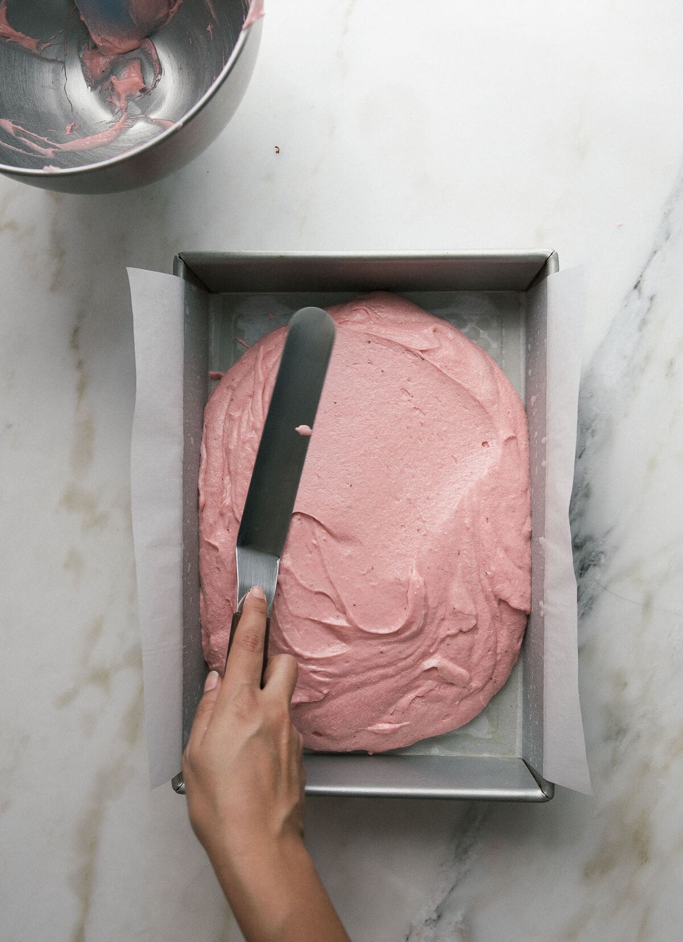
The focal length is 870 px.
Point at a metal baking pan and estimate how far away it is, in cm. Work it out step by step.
Position in the image: (517, 349)
Opposite edges: (336, 255), (460, 798)
Size in the image = √((460 − 336)² + (798 − 255)²) = 557 px
Physical size ≈ 34.9 cm
Depth = focal length × physical size ÷ size in the image = 870 × 34.9 ÷ 557 = 54.5 cm
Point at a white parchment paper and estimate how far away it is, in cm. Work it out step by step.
Position in the image: (166, 521)
Opposite edges: (132, 487), (570, 566)
Size in the image = √((570 − 132)² + (566 − 487)²) = 445 px
Physical size ≈ 26.4 cm
Depth = focal length × physical size ÷ size in the image = 870 × 26.4 ÷ 445 = 51.6 cm
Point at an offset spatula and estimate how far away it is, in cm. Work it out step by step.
Position in the image: (281, 461)
Opposite edges: (183, 793), (315, 307)
Size in the image = √((315 − 183)² + (793 − 307)²) = 504 px
Physical size ≈ 29.9 cm
Depth = focal length × physical size ÷ size in the image = 870 × 29.9 ÷ 504 = 51.6 cm
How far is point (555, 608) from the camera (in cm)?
51.5
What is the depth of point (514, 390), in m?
0.557
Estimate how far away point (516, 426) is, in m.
0.541
